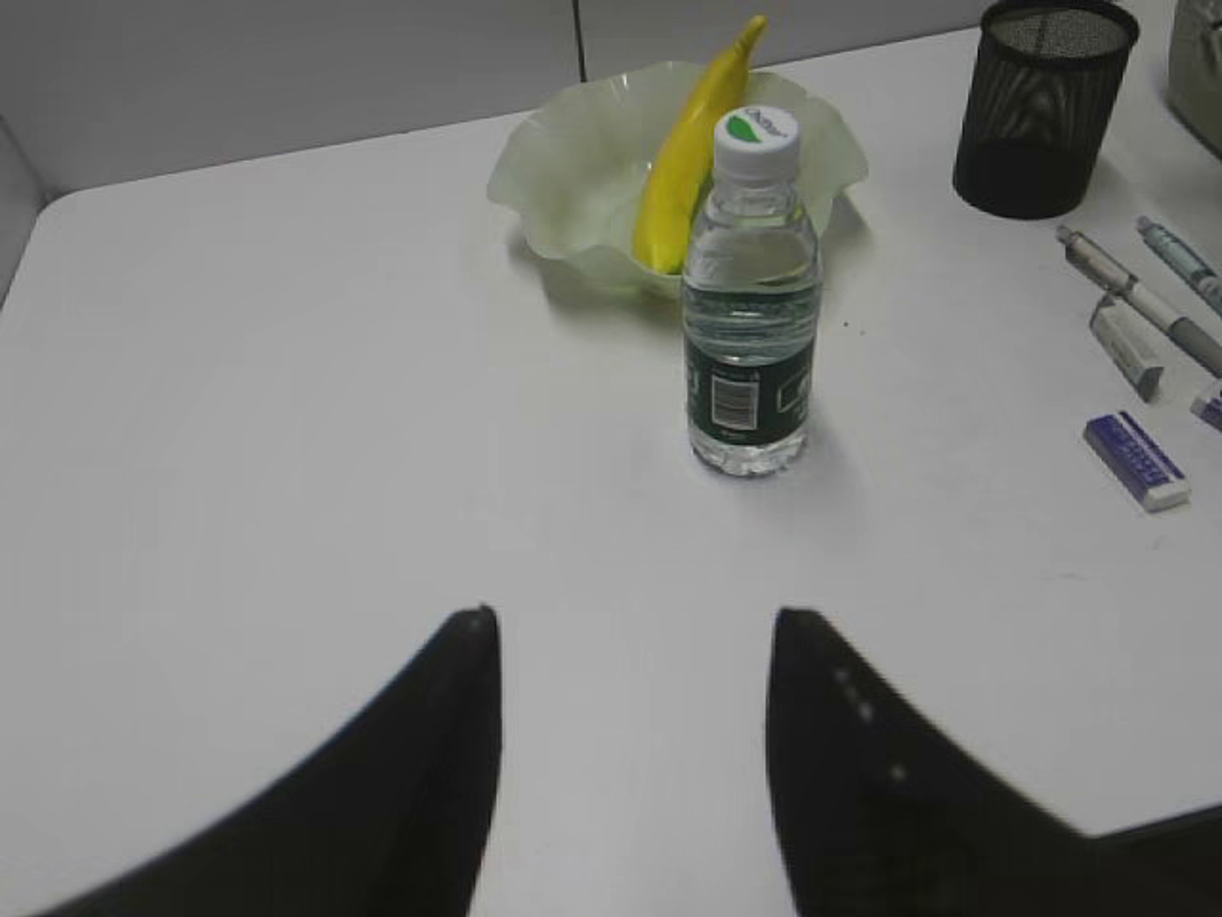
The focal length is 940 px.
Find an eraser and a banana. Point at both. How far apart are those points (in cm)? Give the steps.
Eraser: at (1138, 463), depth ≈ 42.5 cm
Banana: at (692, 138), depth ≈ 56.9 cm
Offset in the image plane ≈ 26.7 cm
Depth offset = 56.9 - 42.5 = 14.4 cm
Straight-line distance = √(offset in the image plane² + depth offset²) = √(26.7² + 14.4²) = 30.3 cm
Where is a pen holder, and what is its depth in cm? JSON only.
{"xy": [1039, 107], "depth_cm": 52.3}
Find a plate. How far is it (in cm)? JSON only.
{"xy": [556, 172], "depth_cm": 59.4}
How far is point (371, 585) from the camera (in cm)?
42.8
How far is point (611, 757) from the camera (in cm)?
36.4
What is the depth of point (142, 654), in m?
0.41
